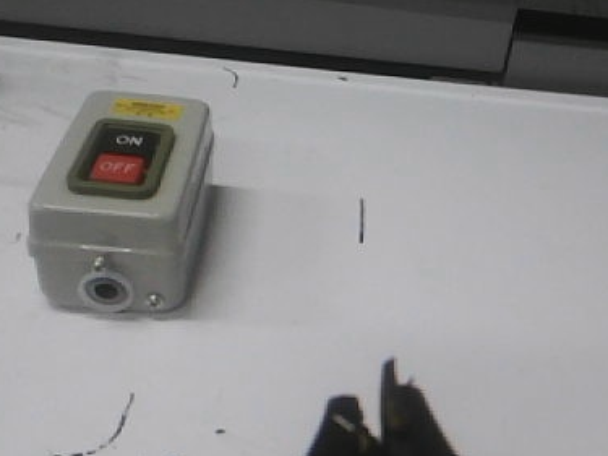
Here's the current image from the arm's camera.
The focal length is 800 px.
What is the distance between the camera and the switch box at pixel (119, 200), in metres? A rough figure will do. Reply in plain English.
The switch box at pixel (119, 200) has a depth from the camera of 0.31 metres.
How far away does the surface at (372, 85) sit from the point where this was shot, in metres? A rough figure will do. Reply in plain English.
In this image, the depth of the surface at (372, 85) is roughly 0.51 metres.
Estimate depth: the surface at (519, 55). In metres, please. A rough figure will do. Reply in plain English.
The surface at (519, 55) is at a depth of 0.52 metres.
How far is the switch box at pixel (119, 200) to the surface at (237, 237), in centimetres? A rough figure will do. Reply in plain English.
The distance of the switch box at pixel (119, 200) from the surface at (237, 237) is about 8 centimetres.
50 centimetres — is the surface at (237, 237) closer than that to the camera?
Yes
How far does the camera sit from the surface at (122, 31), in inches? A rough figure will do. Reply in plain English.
The distance between the lens and the surface at (122, 31) is 21 inches.
